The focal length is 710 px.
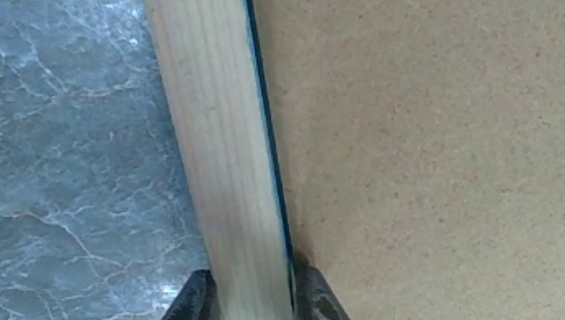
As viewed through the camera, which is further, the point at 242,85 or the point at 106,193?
the point at 106,193

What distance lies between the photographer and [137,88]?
134 millimetres

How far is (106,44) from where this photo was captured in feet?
0.424

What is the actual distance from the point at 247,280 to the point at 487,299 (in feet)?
0.185

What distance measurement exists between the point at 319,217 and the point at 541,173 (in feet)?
0.151

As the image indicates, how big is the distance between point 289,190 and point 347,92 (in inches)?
0.94

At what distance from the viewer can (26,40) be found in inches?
5.04

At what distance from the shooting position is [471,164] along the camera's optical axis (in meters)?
0.142

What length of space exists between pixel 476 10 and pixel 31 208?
9.7cm

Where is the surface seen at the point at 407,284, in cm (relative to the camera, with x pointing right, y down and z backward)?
(2.8, 2.8, -15.7)

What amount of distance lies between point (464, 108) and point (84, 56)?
7.2 cm

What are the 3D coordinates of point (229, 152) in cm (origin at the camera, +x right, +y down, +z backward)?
(-1.0, -0.1, -13.3)

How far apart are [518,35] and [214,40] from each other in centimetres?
5.4

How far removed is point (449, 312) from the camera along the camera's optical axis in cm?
16.2

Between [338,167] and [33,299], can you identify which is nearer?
[338,167]

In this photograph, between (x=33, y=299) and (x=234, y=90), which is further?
(x=33, y=299)

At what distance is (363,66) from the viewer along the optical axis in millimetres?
131

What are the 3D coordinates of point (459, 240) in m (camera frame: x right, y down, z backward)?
(0.038, 0.017, -0.152)

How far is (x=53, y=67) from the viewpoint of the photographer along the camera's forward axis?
131 millimetres

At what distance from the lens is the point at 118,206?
149 mm

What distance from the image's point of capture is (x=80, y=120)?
0.137 metres
